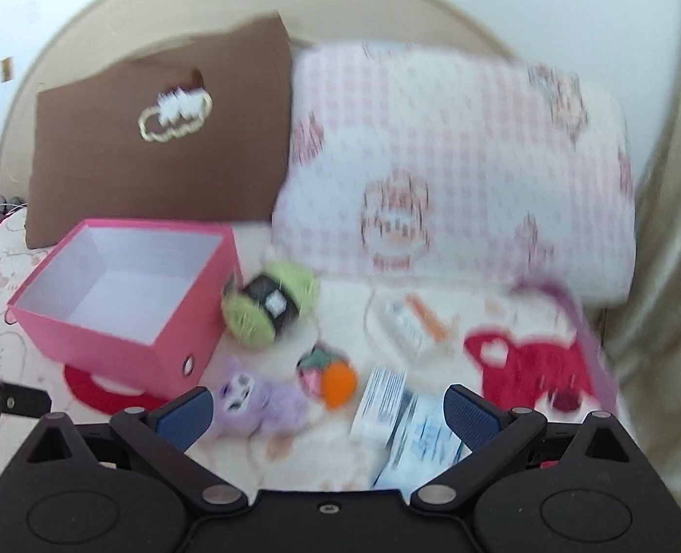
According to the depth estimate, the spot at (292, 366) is 0.425 meters from the camera.
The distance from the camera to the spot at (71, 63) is 0.588 meters.
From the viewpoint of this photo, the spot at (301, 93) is 0.527 meters away.
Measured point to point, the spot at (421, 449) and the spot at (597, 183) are 0.491 meters apart.
